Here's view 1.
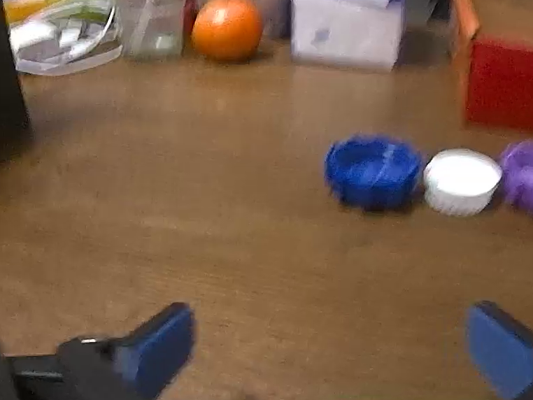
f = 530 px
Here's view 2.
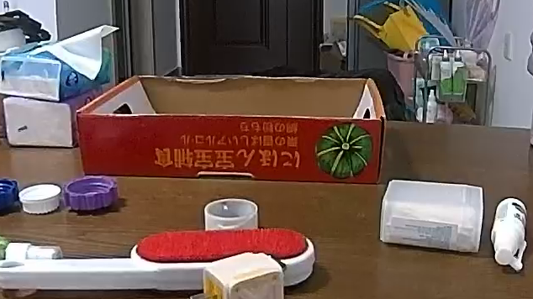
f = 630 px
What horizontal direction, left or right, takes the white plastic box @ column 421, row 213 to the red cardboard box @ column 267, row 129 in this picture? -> Left.
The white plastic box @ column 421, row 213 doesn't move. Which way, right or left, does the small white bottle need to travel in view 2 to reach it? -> Left.
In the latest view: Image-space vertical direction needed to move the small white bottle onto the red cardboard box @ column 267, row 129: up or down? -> Up.
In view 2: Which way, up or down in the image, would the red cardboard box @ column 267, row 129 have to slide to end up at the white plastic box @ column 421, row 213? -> Down.
